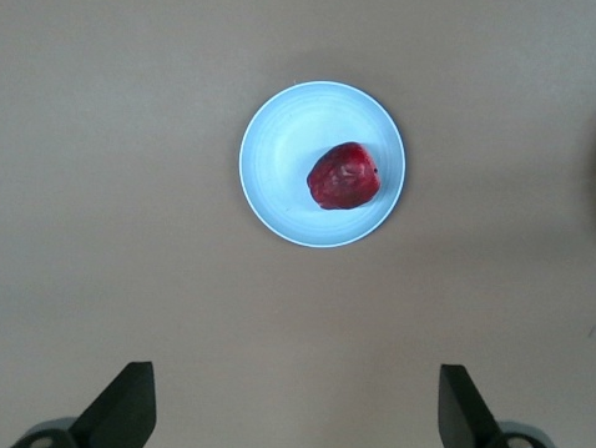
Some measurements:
Query: Camera-to-spot at (389, 48) range, in cm? Number only.
Result: 56.6
Query: Camera-to-spot at (326, 73) range, in cm? Number only.
Result: 57.8
Query: Camera-to-spot at (555, 97) range, in cm? Number only.
Result: 55.9
